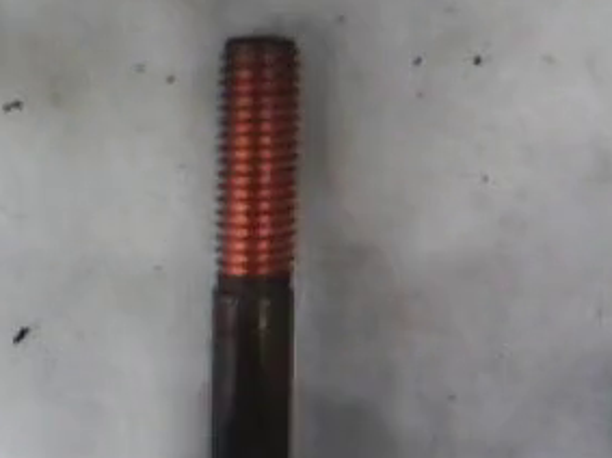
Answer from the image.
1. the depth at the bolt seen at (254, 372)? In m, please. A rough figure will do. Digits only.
0.12
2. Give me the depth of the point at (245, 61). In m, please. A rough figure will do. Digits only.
0.12
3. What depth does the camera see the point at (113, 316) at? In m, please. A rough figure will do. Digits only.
0.13
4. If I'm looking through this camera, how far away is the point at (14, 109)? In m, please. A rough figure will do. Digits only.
0.13
